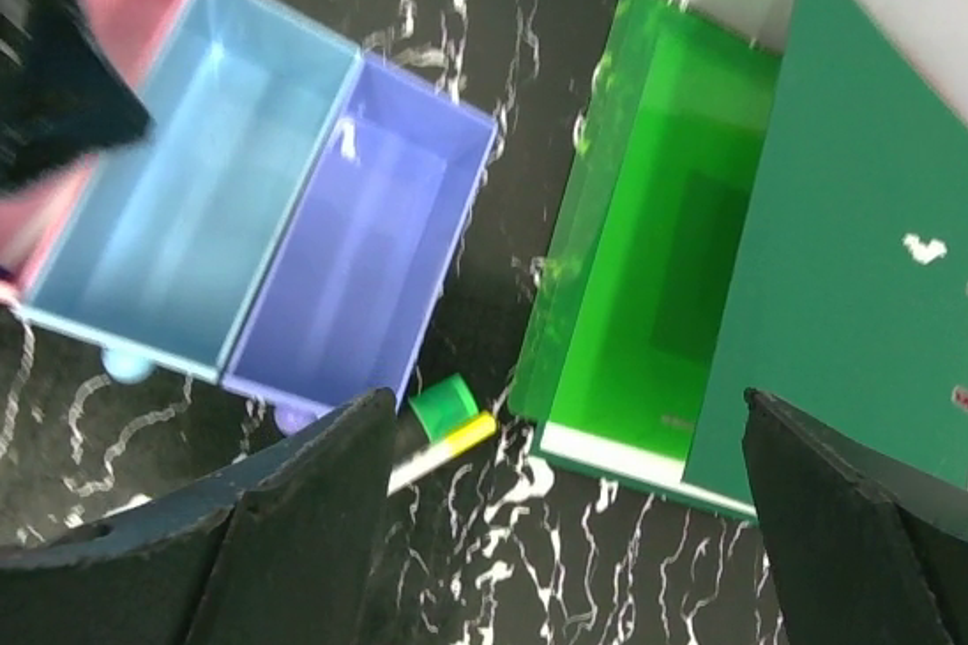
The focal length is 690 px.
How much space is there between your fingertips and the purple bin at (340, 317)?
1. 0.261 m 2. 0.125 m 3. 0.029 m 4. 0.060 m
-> 1
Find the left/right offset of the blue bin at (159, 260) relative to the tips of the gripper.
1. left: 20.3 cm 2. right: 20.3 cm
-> 1
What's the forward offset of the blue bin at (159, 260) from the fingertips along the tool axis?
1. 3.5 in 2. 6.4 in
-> 2
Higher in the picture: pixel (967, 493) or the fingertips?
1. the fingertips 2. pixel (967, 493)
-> 1
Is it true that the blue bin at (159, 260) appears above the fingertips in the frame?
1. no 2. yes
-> 2
